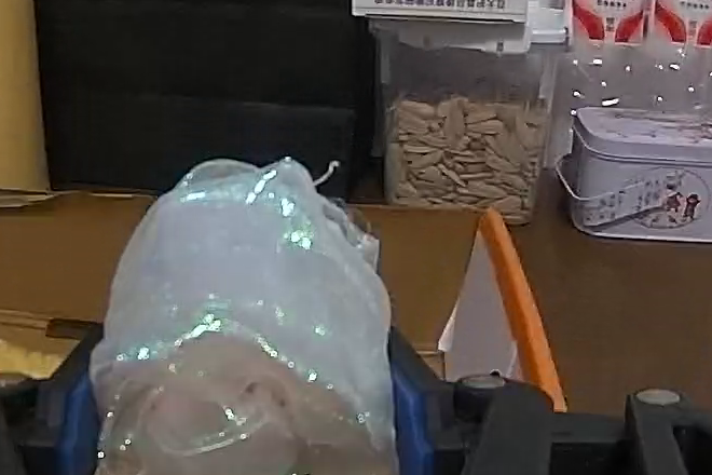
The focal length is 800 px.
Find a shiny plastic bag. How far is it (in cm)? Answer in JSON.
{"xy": [241, 363], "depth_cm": 10.9}
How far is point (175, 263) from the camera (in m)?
0.123
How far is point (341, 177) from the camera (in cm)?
50.1
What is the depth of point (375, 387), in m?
0.112
